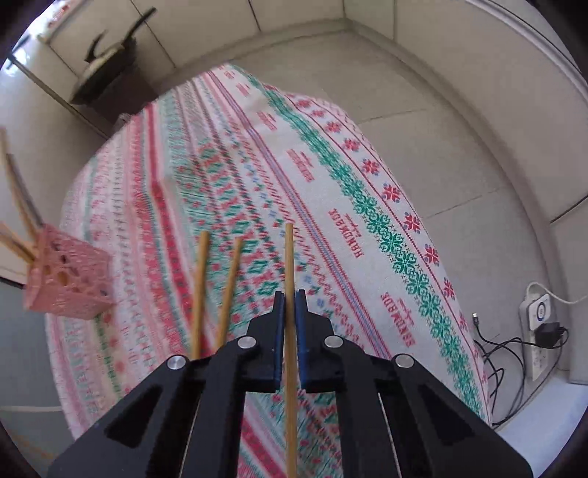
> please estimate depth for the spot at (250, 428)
Depth: 128 mm.
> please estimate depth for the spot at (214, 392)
Depth: 56 mm.
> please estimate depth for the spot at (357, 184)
Depth: 170 mm.
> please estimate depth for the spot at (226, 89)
Depth: 243 mm.
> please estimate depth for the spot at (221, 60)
Depth: 759 mm.
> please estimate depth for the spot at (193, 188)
Depth: 203 mm.
